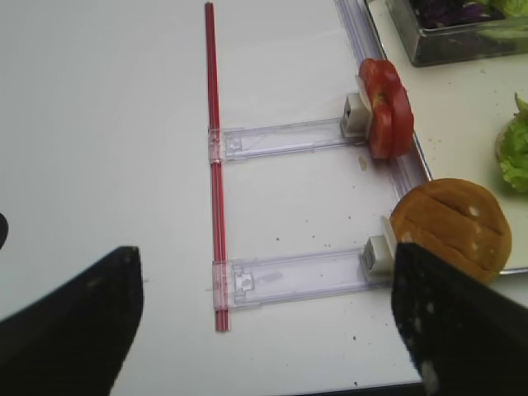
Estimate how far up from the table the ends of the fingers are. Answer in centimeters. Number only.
20.7
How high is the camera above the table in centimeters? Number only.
32.6
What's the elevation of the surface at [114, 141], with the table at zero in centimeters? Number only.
0.0
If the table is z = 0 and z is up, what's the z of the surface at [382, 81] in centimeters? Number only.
6.3
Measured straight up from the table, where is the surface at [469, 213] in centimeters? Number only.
6.1
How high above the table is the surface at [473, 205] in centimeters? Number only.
6.3
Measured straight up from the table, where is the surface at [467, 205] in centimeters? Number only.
6.2
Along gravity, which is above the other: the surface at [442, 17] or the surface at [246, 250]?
surface at [442, 17]
